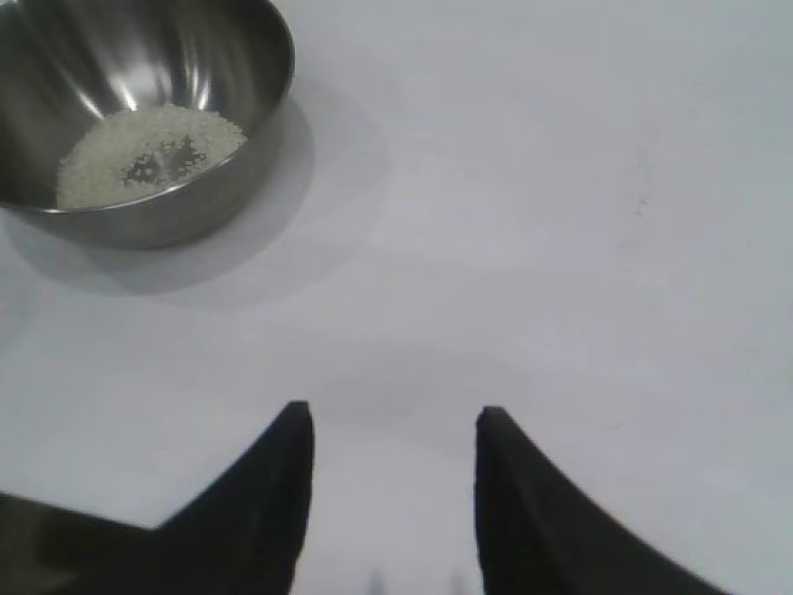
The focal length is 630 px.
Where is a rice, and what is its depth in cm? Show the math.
Location: (139, 154)
Endpoints: (59, 178), (229, 121)
Apparent size = sqrt((229 - 59)^2 + (178 - 121)^2) = 179 px
True size ≈ 11.3 cm
Depth = focal length * true size / apparent size = 630 * 11.3 / 179 = 39.8 cm
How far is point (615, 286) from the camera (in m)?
0.374
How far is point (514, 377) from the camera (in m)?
0.346
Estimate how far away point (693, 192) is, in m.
0.410
